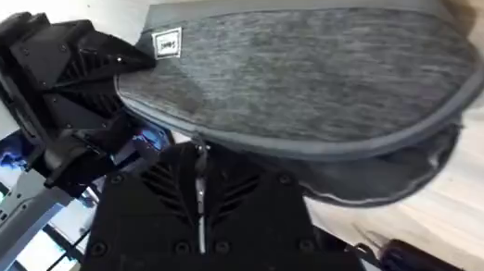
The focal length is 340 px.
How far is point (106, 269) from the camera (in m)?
0.101
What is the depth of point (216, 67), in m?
0.207
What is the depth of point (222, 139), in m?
0.194
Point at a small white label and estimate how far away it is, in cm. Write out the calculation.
Pixel: (167, 38)
Endpoints: (166, 31), (169, 57)
Size in the image = sqrt((169 - 166)^2 + (57 - 31)^2) = 26 px
Actual size ≈ 1.9 cm
Distance from the camera = focal length * actual size / size in the image = 340 * 1.9 / 26 = 24.8 cm
